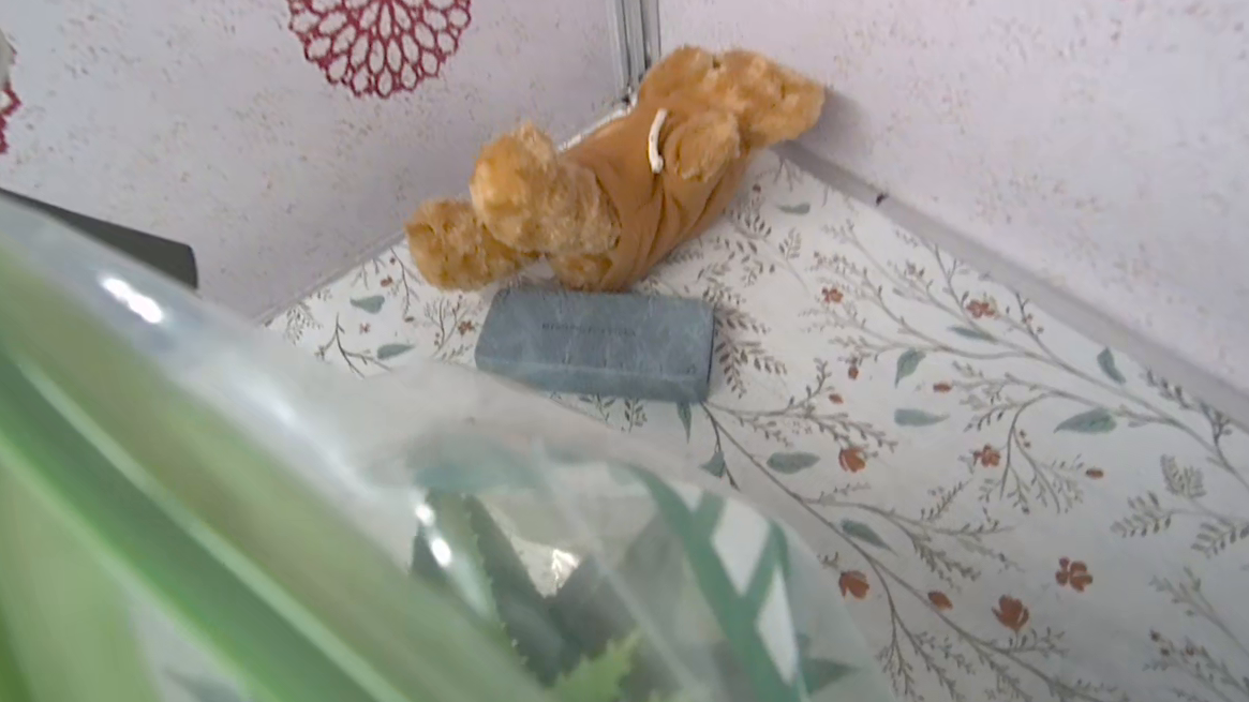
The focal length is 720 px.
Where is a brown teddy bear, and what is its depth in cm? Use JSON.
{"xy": [597, 206], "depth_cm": 46.7}
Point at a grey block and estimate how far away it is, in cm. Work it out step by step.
Location: (591, 344)
Endpoints: (481, 335), (712, 352)
Span in the image = √((712 - 481)² + (352 - 335)²) = 232 px
Actual span ≈ 16.2 cm
Depth = focal length × actual span / span in the image = 720 × 16.2 / 232 = 50.3 cm
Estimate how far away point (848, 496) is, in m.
0.432
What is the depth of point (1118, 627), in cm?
36.3
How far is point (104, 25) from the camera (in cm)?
50.9
